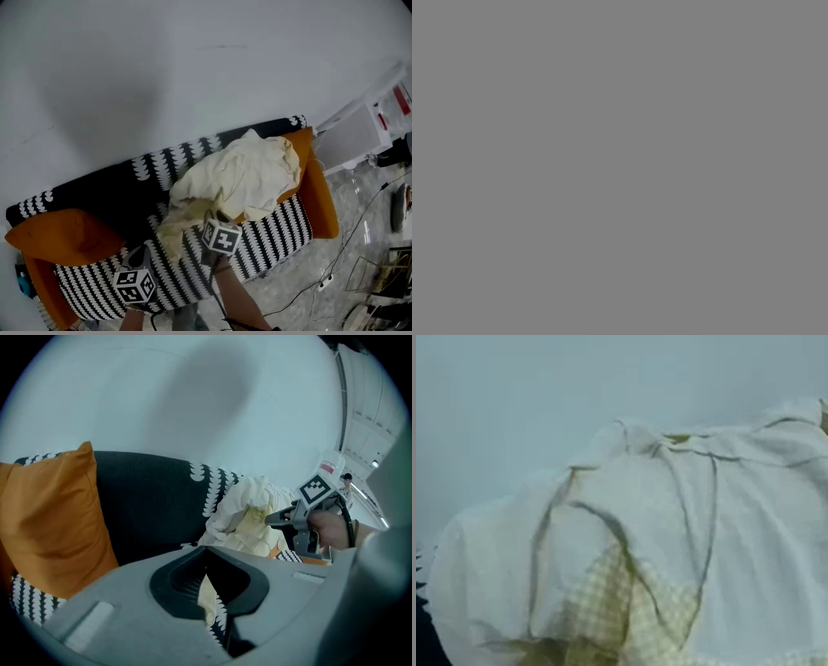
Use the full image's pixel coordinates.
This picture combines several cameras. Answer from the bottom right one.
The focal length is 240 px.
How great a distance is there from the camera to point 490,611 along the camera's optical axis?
116mm

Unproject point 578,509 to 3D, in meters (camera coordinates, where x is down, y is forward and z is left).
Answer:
(0.005, 0.138, 0.025)

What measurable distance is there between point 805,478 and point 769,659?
0.397ft

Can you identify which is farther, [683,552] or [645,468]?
[645,468]

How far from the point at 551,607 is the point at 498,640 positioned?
43 mm

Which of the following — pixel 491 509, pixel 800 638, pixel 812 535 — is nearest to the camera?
pixel 800 638

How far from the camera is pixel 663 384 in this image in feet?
1.028

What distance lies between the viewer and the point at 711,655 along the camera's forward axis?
0.099 metres

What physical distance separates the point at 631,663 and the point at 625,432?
0.532 ft

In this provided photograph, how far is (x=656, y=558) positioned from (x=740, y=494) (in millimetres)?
70

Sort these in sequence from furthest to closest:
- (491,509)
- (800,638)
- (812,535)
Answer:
1. (491,509)
2. (812,535)
3. (800,638)

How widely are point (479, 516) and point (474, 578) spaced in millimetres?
45

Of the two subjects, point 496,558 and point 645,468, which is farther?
point 645,468

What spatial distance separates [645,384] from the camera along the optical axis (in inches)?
11.96

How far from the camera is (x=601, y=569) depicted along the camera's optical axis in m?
0.118

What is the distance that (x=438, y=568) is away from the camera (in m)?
0.137

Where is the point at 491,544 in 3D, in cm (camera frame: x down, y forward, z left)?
(2.3, 13.5, 8.1)

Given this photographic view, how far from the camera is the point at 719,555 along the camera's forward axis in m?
0.122

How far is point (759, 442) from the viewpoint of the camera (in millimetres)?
171

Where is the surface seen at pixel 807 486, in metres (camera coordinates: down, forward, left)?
(-0.018, 0.143, -0.123)

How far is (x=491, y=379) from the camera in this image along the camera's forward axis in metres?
0.233

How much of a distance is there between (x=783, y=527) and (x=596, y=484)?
11.6cm
